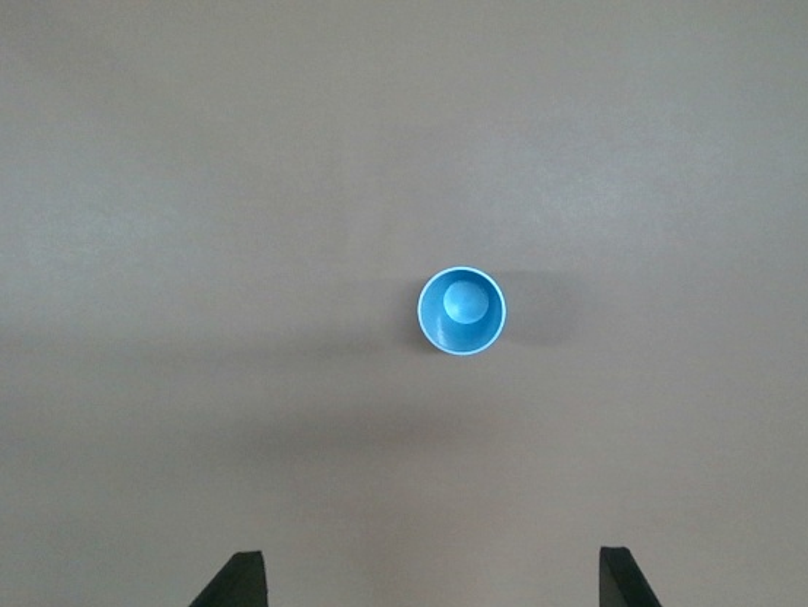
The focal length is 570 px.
**how far ahead of the gripper tips is the light-blue cup along its axis
A rough figure will do. Say it as you would aloud.**
seventeen inches

**Am I supposed to move up or down in my camera frame to point at the light-blue cup?**
up

